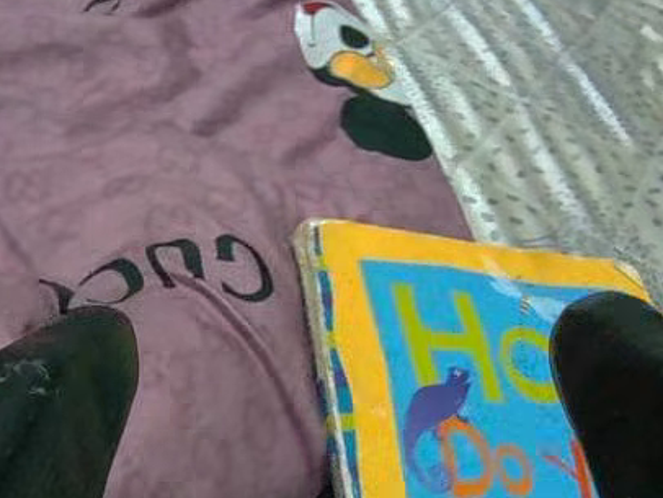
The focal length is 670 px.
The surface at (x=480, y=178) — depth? 380 mm
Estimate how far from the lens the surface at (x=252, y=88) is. 336 mm
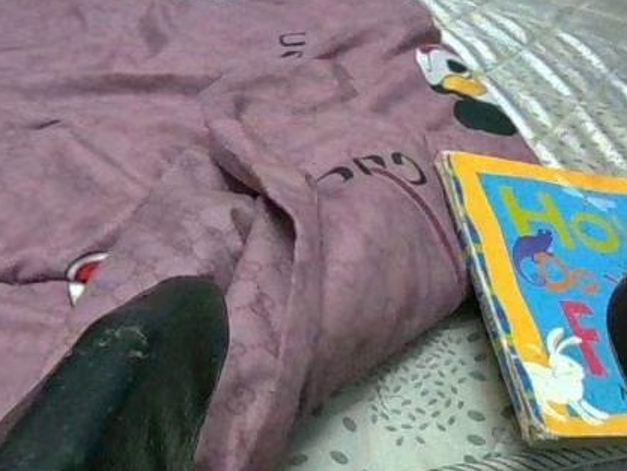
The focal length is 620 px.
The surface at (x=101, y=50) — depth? 509 mm
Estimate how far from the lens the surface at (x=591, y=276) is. 310 mm
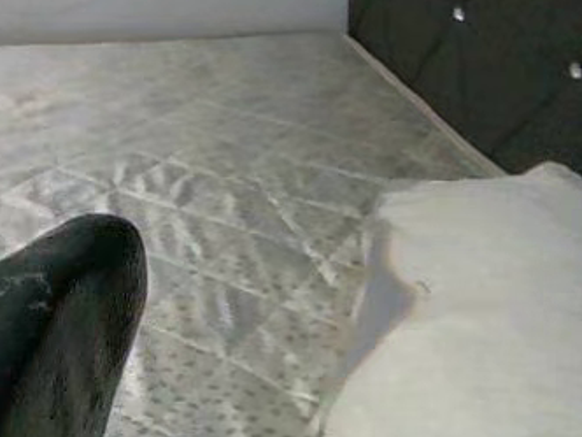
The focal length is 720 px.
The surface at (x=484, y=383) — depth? 400 mm
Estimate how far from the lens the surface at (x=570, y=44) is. 780 mm
